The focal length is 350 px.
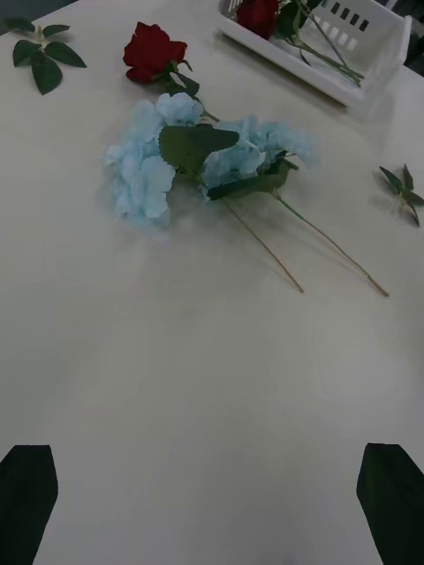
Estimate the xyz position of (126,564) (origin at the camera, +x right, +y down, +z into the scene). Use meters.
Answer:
(-0.061, 0.206, 0.250)

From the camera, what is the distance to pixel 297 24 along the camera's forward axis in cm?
70.0

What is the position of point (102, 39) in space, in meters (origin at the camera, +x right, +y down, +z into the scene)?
(-0.176, -0.397, 0.557)

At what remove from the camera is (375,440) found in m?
0.361

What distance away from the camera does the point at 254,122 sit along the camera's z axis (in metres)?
0.450

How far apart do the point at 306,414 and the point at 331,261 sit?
0.212 m

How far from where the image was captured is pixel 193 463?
0.296 metres

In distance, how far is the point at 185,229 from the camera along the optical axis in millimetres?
418

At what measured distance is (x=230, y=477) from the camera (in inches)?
11.82

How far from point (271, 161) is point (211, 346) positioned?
25.6cm

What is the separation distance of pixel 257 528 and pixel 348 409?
15.3 centimetres

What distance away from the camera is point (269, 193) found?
497 millimetres

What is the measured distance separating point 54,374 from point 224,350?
161mm

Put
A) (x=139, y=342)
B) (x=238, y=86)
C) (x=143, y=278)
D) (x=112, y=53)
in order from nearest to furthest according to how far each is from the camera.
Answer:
1. (x=139, y=342)
2. (x=143, y=278)
3. (x=112, y=53)
4. (x=238, y=86)

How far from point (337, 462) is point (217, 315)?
0.613 ft

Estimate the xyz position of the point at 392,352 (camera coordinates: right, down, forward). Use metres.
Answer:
(0.226, 0.087, 0.426)

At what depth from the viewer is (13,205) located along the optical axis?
1.189 feet

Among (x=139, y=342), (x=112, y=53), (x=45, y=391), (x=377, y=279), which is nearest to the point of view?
(x=45, y=391)

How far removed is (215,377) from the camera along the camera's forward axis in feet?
1.115

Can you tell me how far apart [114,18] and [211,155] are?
404 mm

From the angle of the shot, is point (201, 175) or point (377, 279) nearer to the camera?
point (201, 175)

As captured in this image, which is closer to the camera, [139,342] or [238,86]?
[139,342]

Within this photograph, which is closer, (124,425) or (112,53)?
(124,425)
